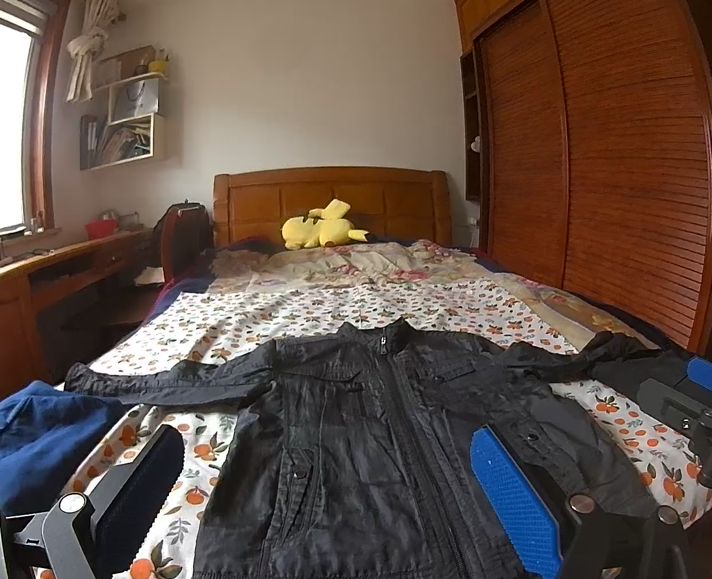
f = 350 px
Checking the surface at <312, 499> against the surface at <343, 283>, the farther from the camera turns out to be the surface at <343, 283>.
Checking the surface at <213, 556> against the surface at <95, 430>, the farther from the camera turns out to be the surface at <95, 430>.
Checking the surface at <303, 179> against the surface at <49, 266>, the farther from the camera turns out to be the surface at <303, 179>.
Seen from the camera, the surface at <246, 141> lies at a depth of 208.0cm.
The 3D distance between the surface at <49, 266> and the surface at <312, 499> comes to 148.6cm.
